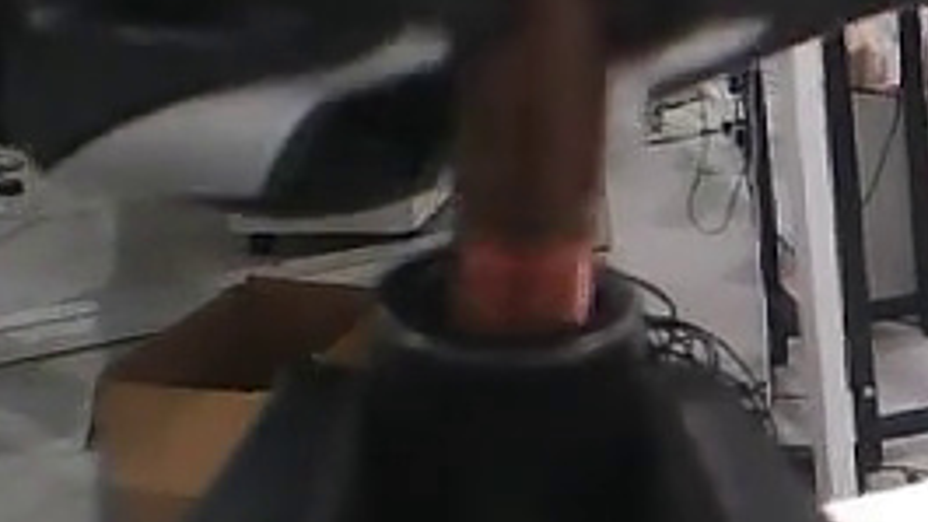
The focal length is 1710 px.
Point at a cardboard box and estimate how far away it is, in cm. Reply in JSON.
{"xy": [187, 390], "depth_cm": 221.9}
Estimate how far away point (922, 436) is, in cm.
234.3
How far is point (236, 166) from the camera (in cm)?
15.1
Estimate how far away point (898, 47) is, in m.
2.59
